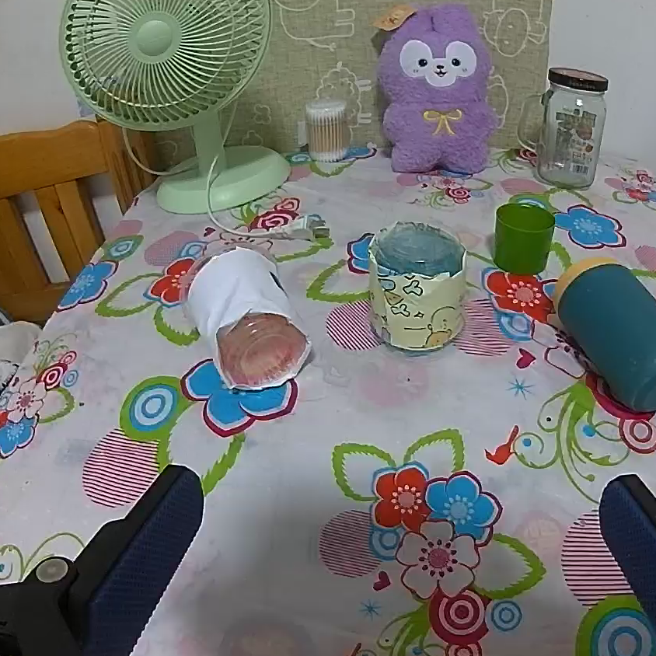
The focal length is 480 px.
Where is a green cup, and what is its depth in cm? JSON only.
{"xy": [525, 224], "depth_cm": 40.6}
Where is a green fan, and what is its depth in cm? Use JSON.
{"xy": [166, 24], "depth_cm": 32.5}
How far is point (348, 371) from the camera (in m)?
0.317
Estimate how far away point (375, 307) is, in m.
0.321
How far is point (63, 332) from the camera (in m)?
0.348
